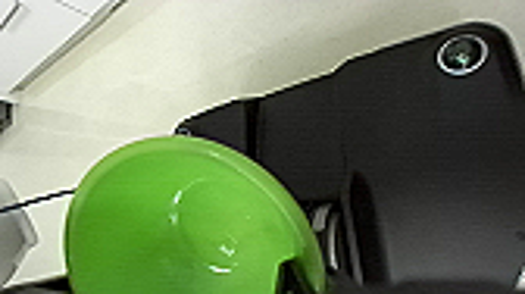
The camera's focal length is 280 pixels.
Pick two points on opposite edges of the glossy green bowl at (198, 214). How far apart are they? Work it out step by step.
Real size: about 11.8 cm
Edges: (70, 214), (304, 214)
Size in pixels = 304 - 70 = 234 px
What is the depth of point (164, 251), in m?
0.160
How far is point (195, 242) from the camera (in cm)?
16.3
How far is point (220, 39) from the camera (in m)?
0.908
